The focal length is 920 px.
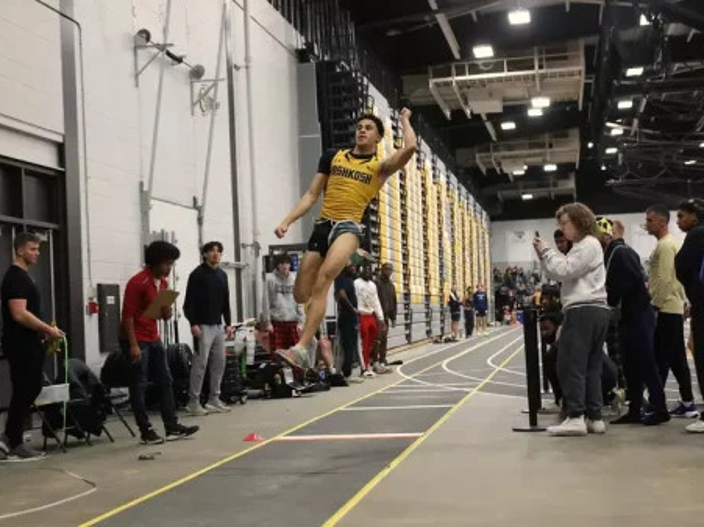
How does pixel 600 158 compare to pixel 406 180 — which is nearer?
pixel 406 180

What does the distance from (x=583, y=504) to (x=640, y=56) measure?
13.4 metres

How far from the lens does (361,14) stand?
17215 mm

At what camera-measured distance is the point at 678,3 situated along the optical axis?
1469cm

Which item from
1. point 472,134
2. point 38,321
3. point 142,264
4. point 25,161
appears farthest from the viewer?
point 472,134

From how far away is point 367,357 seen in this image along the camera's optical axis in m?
12.6

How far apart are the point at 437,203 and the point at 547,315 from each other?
1772 cm

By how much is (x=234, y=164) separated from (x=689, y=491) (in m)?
8.97

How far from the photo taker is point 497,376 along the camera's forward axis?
1151 centimetres

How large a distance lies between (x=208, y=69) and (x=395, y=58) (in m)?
9.01

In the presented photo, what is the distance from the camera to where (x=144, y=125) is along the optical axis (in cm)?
1004

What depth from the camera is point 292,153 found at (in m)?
14.5

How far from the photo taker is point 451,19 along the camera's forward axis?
60.1 ft

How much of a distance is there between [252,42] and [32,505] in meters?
9.50

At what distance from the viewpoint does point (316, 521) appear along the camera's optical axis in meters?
3.83

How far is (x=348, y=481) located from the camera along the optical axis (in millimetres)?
4731

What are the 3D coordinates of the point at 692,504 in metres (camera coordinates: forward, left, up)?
(3.94, -1.44, -1.02)

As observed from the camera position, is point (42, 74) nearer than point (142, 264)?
Yes

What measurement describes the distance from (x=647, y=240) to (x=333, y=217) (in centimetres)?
3490

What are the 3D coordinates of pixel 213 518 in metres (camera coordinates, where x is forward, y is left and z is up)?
(3.96, 0.61, -1.11)

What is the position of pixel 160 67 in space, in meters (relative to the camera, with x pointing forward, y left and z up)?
(10.42, 2.20, 2.25)

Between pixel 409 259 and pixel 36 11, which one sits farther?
pixel 409 259

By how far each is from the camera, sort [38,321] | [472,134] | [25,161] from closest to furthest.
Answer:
[38,321] → [25,161] → [472,134]
